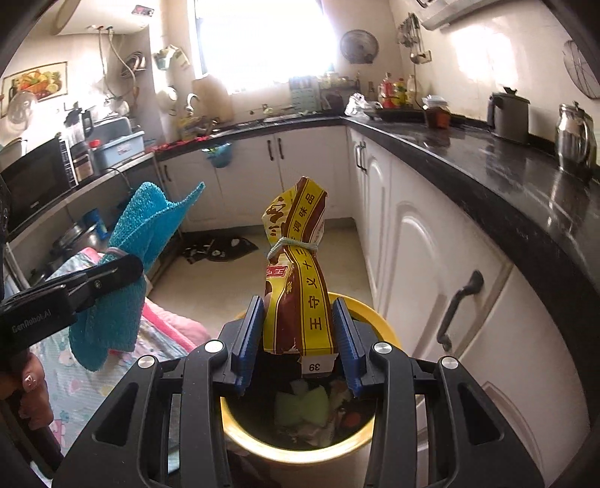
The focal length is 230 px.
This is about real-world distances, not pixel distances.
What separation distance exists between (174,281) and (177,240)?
1.242 feet

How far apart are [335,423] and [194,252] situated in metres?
1.463

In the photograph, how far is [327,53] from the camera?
133.3cm

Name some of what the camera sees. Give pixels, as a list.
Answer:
- microwave (34, 184)
- black counter (488, 157)

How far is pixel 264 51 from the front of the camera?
4.509 feet

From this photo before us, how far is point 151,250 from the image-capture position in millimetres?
146

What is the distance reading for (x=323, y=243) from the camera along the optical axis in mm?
1431

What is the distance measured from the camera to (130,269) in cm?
12.1

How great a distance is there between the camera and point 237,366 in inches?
2.85

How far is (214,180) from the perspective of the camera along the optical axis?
4.553 ft

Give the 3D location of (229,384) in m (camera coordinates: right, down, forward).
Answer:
(-0.023, 0.046, 0.064)

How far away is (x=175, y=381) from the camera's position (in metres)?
0.062

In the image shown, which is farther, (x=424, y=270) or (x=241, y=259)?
(x=241, y=259)

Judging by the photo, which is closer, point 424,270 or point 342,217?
point 424,270

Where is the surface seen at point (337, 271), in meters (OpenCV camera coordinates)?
(0.208, 0.133, 1.201)

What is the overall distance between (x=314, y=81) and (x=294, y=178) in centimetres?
87.3

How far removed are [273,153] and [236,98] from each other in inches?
32.34

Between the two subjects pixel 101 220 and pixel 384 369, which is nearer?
pixel 384 369
